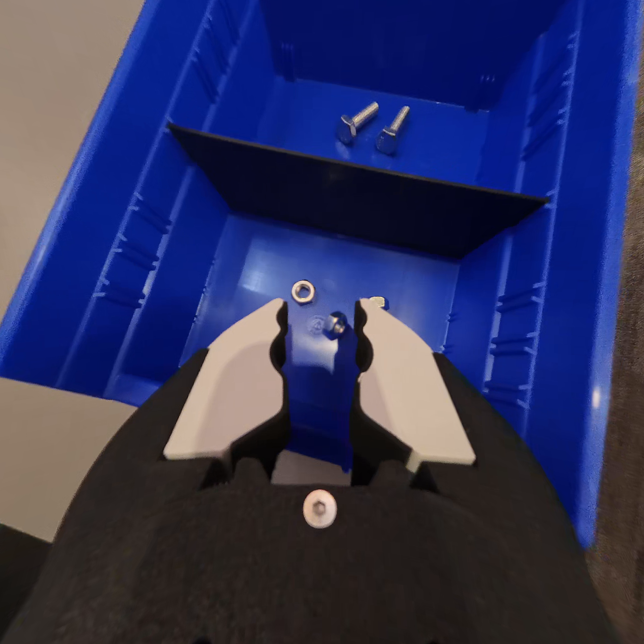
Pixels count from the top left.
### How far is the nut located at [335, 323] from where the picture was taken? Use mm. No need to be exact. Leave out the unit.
186

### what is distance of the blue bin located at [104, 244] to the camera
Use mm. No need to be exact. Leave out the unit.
129

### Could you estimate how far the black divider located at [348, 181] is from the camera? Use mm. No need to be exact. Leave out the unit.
147

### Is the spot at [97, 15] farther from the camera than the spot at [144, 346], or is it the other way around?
spot at [97, 15]

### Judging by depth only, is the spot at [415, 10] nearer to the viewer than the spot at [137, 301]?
no

